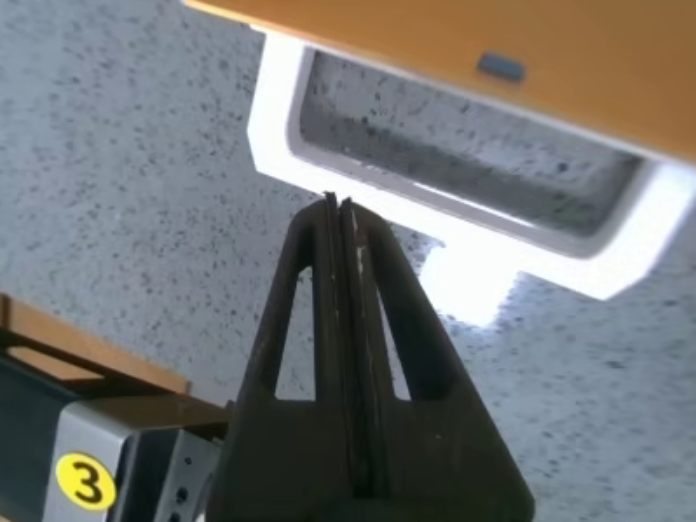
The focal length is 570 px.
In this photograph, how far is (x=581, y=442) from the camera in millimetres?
268

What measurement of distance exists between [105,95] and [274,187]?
9.3 centimetres

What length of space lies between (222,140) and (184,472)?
26.1 centimetres

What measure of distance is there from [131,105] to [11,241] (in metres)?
0.12

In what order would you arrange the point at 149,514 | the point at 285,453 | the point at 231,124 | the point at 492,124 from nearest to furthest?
the point at 285,453, the point at 492,124, the point at 231,124, the point at 149,514

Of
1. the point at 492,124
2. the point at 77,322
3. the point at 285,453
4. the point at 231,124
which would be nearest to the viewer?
the point at 285,453

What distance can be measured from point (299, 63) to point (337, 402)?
0.485 feet

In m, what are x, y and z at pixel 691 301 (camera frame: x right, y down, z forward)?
(0.132, 0.015, 0.233)

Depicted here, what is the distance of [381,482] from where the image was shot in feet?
0.22

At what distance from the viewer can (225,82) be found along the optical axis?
0.788ft

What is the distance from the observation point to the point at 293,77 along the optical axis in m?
0.20

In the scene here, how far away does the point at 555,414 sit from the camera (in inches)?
10.48

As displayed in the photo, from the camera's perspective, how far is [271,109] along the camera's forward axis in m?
0.20

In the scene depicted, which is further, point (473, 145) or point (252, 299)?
point (252, 299)

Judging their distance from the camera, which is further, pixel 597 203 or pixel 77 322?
pixel 77 322

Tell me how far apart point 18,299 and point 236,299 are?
145mm

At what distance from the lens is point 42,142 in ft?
0.90

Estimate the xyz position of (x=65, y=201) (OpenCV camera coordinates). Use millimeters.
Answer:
(-149, -31, 285)

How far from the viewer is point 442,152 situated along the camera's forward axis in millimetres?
232

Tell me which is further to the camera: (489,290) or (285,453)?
(489,290)

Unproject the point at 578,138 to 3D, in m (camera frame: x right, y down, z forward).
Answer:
(0.085, -0.046, 0.218)

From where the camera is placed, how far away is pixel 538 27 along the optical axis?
20.3 cm

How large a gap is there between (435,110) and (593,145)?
60 mm
